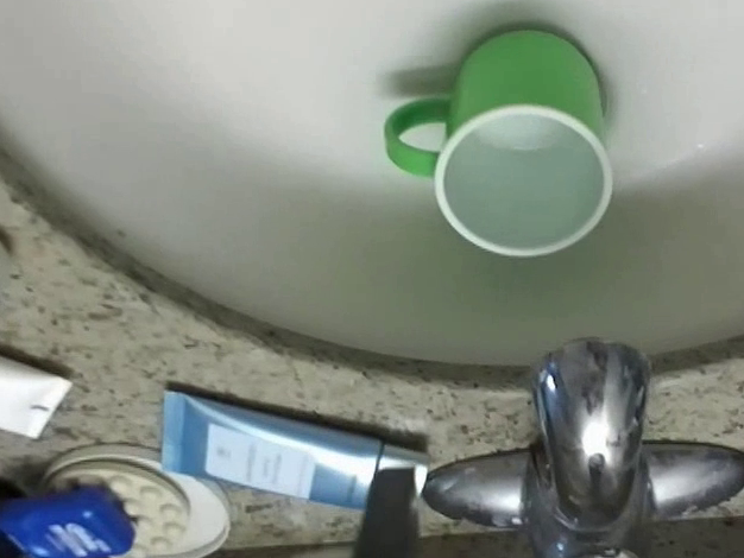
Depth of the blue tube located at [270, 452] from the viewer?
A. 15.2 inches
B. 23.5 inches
A. 15.2 inches
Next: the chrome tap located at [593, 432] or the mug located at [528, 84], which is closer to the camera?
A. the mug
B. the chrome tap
B. the chrome tap
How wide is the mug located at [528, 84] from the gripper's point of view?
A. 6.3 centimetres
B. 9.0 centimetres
B. 9.0 centimetres
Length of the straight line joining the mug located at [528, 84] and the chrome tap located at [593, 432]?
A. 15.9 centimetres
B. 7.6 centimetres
A. 15.9 centimetres
